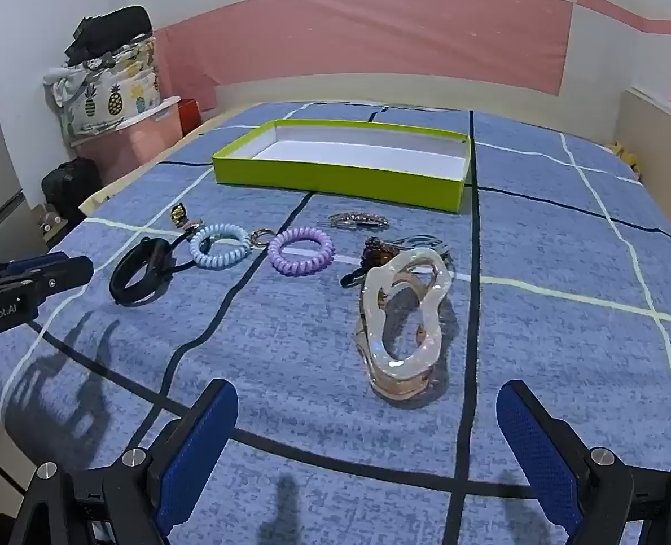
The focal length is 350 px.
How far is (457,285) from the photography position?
233 millimetres

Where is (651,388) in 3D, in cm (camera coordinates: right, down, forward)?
(20.4, 7.3, 14.6)

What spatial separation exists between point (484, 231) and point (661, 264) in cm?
20.4

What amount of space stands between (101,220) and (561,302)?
18.97 inches

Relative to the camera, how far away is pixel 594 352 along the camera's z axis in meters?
0.177

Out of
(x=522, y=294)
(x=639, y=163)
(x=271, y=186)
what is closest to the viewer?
(x=522, y=294)

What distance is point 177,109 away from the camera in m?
1.428

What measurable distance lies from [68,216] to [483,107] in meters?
1.911

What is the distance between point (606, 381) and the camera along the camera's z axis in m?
0.158

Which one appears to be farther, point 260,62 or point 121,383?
point 260,62

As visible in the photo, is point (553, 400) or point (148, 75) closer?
point (553, 400)

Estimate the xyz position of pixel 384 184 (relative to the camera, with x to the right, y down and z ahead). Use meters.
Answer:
(0.044, -0.081, 0.313)

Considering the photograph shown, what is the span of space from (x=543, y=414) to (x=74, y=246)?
1.442 ft

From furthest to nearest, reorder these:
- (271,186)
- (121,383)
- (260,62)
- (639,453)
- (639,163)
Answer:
(260,62)
(639,163)
(271,186)
(121,383)
(639,453)

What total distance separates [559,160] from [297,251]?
1.364 feet

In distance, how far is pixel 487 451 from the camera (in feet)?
0.459

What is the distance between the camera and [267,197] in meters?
0.348

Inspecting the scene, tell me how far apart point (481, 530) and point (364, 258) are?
18.5 cm

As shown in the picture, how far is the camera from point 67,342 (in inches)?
8.18

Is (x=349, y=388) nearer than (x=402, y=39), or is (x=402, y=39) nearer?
(x=349, y=388)

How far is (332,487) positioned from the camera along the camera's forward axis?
0.438ft

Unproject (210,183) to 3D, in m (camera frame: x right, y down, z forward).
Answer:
(-0.152, -0.108, 0.393)

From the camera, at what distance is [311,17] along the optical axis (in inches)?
50.83
